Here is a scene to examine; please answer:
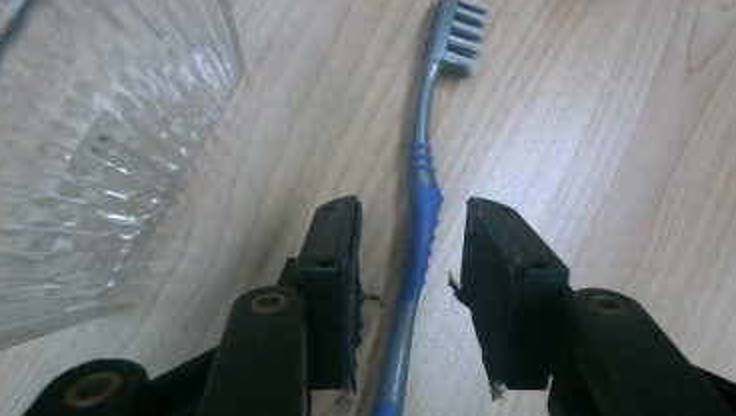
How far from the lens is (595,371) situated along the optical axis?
0.059 meters

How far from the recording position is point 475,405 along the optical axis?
0.140m

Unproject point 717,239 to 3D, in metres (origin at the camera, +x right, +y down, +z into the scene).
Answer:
(0.127, 0.011, 0.155)

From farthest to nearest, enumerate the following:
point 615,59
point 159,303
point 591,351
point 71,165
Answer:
point 615,59, point 159,303, point 71,165, point 591,351

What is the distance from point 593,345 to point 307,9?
0.138 m

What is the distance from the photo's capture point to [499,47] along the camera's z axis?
15.7 cm

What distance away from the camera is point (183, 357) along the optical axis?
0.441 ft

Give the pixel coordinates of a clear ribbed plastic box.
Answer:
[59, 139]

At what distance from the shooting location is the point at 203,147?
5.63 inches

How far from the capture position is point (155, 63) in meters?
0.093

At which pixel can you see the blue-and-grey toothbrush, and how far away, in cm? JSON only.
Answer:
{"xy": [419, 229], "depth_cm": 13.8}

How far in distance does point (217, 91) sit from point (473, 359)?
11.8 cm

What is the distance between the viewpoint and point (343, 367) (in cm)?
8.1

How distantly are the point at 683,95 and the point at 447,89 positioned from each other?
9.0 cm

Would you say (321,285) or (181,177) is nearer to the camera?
(321,285)

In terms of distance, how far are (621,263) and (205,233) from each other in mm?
142

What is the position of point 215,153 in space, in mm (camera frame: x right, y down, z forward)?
(-50, -18, 143)

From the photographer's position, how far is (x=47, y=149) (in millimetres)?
74

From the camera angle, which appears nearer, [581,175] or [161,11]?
[161,11]
